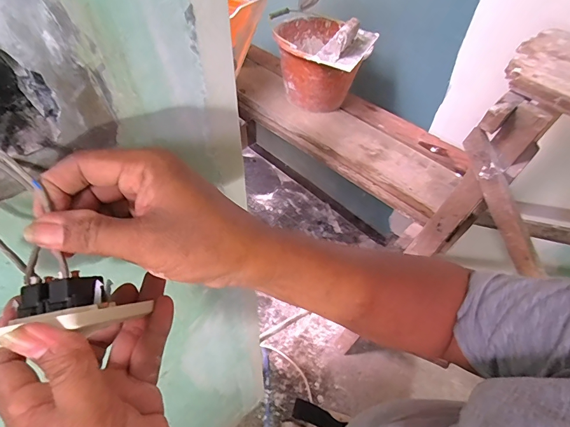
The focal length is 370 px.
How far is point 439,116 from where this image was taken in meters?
1.321

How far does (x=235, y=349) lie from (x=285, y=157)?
1.499 m

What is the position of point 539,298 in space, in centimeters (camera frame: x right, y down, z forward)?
(18.8, 6.3, 27.2)

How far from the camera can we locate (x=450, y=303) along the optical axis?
330 millimetres

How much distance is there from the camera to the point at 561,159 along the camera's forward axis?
98.8 cm

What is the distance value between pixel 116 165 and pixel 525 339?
0.305 meters

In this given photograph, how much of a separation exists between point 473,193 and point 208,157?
62.5 centimetres

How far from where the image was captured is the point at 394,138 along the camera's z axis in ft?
3.599

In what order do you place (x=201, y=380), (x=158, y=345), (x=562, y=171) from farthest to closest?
(x=562, y=171) > (x=201, y=380) > (x=158, y=345)

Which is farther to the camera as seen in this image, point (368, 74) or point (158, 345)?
point (368, 74)

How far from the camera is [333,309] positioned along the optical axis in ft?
0.964

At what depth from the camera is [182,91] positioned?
28.3 centimetres

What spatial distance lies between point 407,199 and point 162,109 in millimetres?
787

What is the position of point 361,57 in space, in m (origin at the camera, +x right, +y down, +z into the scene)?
(0.206, -0.424, 0.995)

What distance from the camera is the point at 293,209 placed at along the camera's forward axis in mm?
2040

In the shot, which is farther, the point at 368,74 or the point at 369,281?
the point at 368,74

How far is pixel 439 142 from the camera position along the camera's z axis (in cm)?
108.9

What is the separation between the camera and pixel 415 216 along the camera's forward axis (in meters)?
0.954

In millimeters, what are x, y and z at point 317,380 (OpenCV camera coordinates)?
(119, 620, 1356)

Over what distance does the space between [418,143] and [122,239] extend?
1.025 metres

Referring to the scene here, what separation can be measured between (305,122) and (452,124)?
58.8 cm

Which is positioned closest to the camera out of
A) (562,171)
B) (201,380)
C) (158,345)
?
(158,345)

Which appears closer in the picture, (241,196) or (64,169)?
(64,169)
